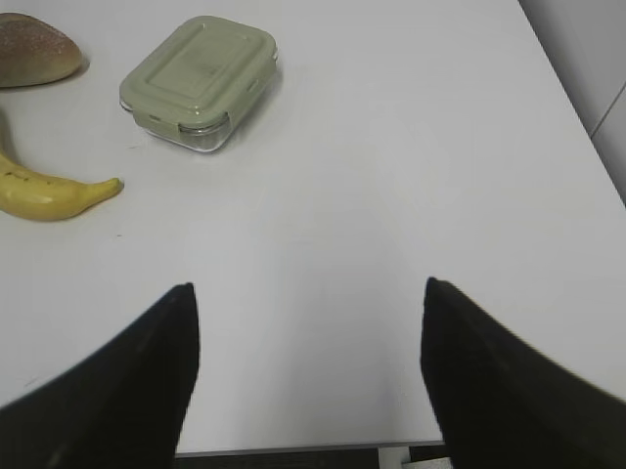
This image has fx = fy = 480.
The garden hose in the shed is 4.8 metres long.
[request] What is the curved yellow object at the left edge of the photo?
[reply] A banana
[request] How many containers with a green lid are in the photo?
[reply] There is one container with a green lid.
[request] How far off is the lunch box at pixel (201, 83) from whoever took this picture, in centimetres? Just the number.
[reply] 42.0
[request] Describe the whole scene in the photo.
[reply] A mostly empty white tabletop is seen from above, with a banana, a container with a sage-green lid and a brown, bread-like object near the upper left. Two dark gripper fingers reach in from the bottom of the view.
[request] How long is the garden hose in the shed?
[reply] The garden hose in the shed is 4.8 metres long.
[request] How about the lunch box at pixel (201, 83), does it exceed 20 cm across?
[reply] no
